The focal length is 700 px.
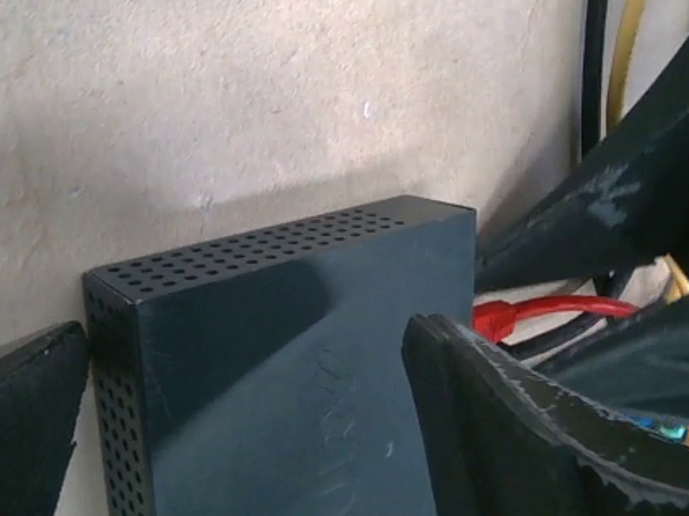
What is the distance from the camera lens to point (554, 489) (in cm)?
8.1

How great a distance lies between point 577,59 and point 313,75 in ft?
0.396

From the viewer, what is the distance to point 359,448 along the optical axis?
0.178 m

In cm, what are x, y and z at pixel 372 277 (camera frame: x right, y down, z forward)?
(0.6, 0.4, 16.8)

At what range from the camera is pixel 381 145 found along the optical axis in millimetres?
195

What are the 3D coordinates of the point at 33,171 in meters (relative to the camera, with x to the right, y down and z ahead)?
(-0.062, -0.017, 0.133)

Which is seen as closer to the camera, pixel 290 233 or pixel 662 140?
pixel 290 233

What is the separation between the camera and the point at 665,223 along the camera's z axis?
0.752 ft

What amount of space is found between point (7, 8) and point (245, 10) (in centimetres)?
5.3

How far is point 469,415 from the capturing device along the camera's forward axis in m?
0.112

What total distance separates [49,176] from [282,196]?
5.9 cm

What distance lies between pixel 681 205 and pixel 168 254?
162 mm

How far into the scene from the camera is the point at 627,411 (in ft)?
0.667

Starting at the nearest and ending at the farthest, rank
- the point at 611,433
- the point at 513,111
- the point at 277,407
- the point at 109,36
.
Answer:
the point at 611,433 → the point at 109,36 → the point at 277,407 → the point at 513,111

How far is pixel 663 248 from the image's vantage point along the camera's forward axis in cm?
23.9

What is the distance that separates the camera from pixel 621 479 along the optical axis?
0.230 ft

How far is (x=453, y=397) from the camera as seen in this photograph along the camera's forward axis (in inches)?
4.82

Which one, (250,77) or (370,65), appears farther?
(370,65)

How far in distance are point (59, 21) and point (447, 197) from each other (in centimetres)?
12.8

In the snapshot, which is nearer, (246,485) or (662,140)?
(246,485)

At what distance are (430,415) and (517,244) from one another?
0.092m

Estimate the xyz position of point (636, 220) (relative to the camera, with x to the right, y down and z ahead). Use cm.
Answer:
(9.0, -1.2, 22.4)

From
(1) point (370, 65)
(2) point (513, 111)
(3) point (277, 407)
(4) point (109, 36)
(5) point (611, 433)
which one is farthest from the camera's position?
(2) point (513, 111)
